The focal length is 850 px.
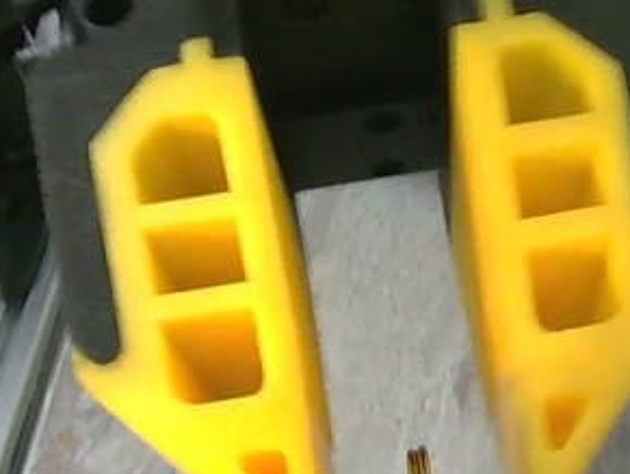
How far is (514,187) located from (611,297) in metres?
0.018

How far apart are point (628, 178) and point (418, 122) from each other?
5.4 cm

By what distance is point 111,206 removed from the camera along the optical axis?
4.02 inches

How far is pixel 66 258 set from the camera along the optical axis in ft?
0.335

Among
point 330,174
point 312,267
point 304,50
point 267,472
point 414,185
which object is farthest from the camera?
point 414,185

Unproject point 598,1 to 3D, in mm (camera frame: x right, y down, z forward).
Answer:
(36, -30, 103)

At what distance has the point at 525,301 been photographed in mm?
97

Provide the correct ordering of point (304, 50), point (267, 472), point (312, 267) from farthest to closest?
point (312, 267) > point (304, 50) > point (267, 472)

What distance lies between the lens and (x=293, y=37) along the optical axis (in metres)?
0.130

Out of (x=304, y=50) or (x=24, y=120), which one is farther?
(x=24, y=120)

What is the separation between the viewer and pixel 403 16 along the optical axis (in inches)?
5.05

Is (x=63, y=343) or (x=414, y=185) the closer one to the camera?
(x=63, y=343)

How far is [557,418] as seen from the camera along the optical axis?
96mm

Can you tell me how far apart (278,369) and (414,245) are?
31.1 cm

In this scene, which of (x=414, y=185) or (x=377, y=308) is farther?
(x=414, y=185)

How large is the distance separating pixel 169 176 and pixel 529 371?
5.0 centimetres

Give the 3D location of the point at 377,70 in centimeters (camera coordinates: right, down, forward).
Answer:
(1.0, -2.7, 13.7)

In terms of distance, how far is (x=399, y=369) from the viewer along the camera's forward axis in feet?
1.172

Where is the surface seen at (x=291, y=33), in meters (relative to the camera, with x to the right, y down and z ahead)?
(-0.003, -0.031, 0.129)

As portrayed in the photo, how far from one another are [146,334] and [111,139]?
0.078ft

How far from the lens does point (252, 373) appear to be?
0.110 metres

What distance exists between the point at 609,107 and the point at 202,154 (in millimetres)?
51

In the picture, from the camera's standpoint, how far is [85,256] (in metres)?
0.102
